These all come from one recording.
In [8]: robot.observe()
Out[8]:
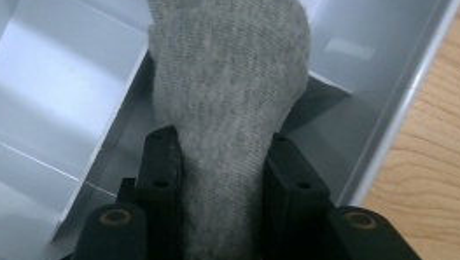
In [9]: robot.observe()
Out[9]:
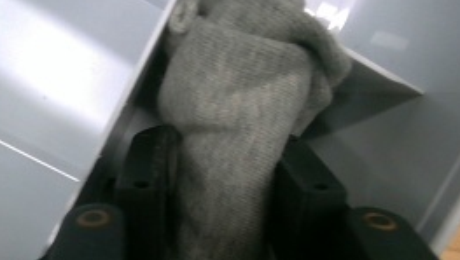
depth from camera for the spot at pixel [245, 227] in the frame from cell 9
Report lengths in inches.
3.1 in
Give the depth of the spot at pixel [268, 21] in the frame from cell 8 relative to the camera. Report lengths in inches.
3.4 in
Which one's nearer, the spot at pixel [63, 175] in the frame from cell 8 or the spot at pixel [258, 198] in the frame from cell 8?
the spot at pixel [258, 198] in the frame from cell 8
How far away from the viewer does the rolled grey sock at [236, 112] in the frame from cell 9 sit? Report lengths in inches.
3.0 in
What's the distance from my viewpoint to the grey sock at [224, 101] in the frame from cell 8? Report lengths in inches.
3.4 in
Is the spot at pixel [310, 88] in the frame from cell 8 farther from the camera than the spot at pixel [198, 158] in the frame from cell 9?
yes
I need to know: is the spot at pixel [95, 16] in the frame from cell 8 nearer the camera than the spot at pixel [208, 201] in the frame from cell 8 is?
no
